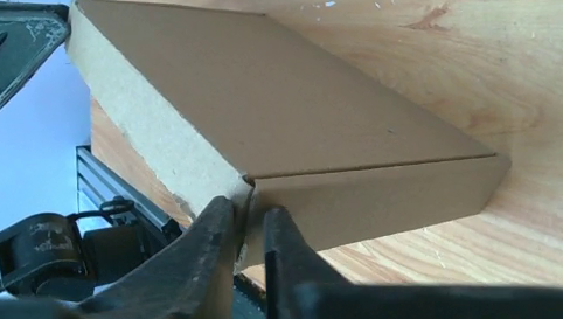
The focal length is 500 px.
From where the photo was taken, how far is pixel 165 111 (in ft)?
0.574

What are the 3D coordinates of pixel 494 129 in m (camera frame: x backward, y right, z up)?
(-0.219, 0.092, 0.013)

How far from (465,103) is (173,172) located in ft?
0.448

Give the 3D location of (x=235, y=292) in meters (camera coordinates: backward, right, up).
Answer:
(-0.425, -0.039, -0.112)

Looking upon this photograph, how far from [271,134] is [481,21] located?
0.116 m

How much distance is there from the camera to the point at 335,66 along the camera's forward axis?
0.901 feet

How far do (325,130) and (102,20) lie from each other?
0.135 meters

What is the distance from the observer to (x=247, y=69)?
0.227m

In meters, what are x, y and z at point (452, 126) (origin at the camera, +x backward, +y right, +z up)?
(-0.232, 0.079, 0.015)

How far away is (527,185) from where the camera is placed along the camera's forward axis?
0.209 metres

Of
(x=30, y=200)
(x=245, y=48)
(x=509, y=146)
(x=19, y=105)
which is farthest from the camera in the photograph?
(x=30, y=200)

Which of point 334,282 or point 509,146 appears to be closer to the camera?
point 334,282

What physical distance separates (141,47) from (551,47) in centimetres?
16.9

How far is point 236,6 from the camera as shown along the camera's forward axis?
37.9 centimetres

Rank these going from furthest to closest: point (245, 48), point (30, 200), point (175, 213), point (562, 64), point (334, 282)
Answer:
1. point (30, 200)
2. point (175, 213)
3. point (245, 48)
4. point (562, 64)
5. point (334, 282)

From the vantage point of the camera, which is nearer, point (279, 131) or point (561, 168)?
point (279, 131)

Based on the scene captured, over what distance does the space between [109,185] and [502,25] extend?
0.586 m

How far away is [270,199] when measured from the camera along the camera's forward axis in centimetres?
14.0

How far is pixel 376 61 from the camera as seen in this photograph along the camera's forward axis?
0.885 ft

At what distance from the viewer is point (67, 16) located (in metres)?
0.274

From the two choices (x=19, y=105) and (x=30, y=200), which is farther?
(x=30, y=200)

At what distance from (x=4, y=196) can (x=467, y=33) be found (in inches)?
29.63

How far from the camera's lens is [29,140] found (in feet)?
2.501
